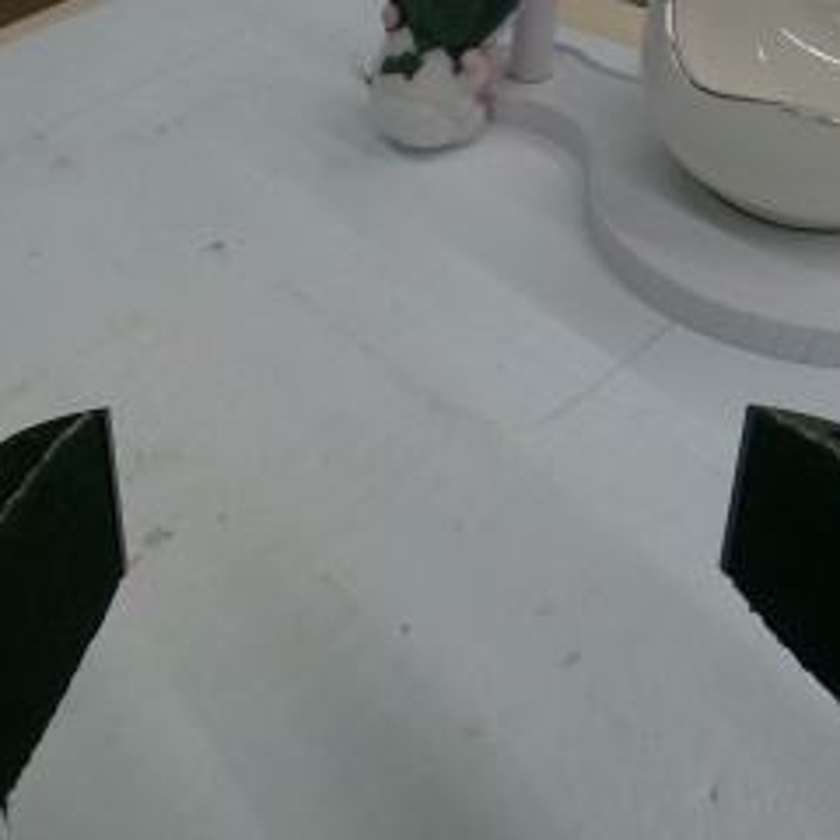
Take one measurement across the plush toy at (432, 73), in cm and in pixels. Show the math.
Real span ≈ 5.1 cm
Edge pixels: (376, 73), (491, 73)
Apparent span = 491 - 376 = 115 px
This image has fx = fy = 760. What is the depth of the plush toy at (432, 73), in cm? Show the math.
Depth = focal length × real span / apparent span = 760 × 5.1 / 115 = 33.7 cm
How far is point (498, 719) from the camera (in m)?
0.186
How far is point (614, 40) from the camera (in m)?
0.409
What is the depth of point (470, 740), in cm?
18.4
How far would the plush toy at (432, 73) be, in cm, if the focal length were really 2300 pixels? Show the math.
Depth = focal length × real span / apparent span = 2300 × 5.1 / 115 = 102.0 cm
